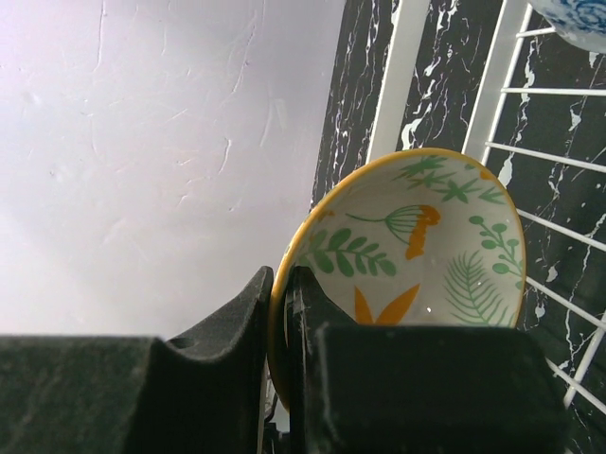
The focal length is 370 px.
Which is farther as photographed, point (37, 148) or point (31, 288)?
point (31, 288)

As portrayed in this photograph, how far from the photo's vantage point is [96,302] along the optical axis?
663 mm

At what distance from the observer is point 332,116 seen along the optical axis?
54.8cm

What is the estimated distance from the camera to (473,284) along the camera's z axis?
0.584 ft

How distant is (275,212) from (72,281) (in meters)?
0.369

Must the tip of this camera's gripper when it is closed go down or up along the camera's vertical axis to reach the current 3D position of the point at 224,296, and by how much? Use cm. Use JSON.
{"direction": "down", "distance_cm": 11.1}

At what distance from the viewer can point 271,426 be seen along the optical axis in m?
0.456

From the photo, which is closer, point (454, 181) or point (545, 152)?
point (454, 181)

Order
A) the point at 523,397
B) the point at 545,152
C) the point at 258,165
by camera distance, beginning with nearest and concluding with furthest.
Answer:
the point at 523,397 → the point at 545,152 → the point at 258,165

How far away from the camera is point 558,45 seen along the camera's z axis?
20.6 cm

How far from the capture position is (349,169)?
18.63 inches

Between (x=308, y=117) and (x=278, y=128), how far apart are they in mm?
51

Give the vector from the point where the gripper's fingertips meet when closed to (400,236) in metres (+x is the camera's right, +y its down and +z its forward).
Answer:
(0.054, -0.014, 0.027)

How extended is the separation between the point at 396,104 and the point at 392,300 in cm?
9.4

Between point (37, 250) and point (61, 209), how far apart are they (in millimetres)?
85

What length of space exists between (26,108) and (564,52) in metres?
0.620

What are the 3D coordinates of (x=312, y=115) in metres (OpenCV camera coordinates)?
(0.015, -0.187, 0.606)

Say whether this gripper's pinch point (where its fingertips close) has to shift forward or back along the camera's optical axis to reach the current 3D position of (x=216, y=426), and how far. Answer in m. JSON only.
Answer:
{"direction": "back", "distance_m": 0.091}

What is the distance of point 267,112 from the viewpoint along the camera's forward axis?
1.932ft

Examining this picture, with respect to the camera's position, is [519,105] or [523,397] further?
[519,105]

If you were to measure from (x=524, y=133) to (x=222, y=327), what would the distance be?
0.223 meters

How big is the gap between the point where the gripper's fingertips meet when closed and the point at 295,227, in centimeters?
53.9

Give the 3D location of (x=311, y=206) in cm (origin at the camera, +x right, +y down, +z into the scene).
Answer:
(1.2, -4.0, 62.3)

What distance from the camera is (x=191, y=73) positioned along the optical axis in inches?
21.34

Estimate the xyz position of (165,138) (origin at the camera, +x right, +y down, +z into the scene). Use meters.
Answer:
(-0.214, -0.142, 0.573)

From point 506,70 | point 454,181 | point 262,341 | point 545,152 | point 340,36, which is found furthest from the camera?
point 340,36

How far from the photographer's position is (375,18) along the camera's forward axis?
0.432 m
